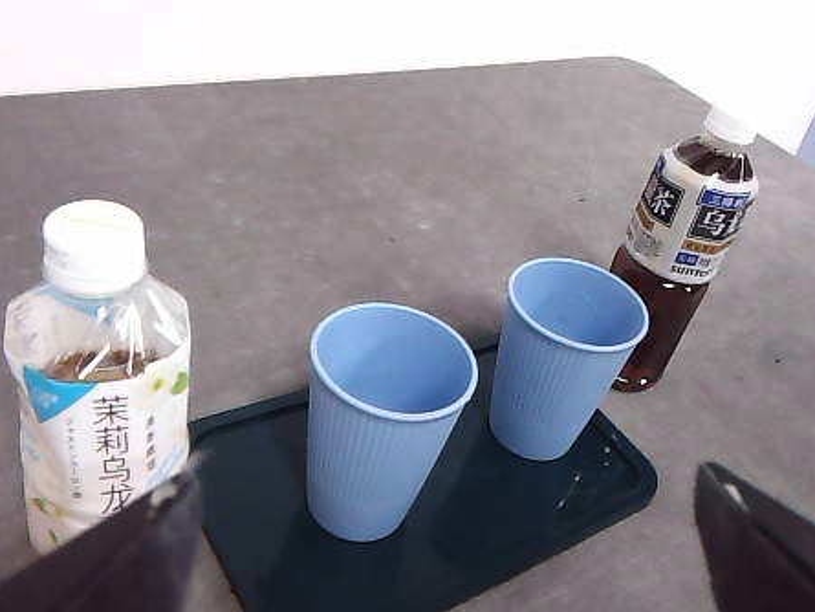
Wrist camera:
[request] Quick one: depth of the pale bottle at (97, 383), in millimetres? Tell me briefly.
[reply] The pale bottle at (97, 383) is at a depth of 268 millimetres.
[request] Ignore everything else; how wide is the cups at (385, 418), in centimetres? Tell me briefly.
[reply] The real width of the cups at (385, 418) is roughly 7.1 centimetres.
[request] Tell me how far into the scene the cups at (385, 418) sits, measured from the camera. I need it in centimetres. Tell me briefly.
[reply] From the lens, the cups at (385, 418) is about 37.2 centimetres away.
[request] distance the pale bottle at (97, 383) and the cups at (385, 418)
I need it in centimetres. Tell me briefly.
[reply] The pale bottle at (97, 383) and the cups at (385, 418) sit about 13.7 centimetres from each other.
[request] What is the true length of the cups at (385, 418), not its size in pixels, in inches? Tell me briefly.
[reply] In the real world, the longest dimension of the cups at (385, 418) is about 4.8 inches.
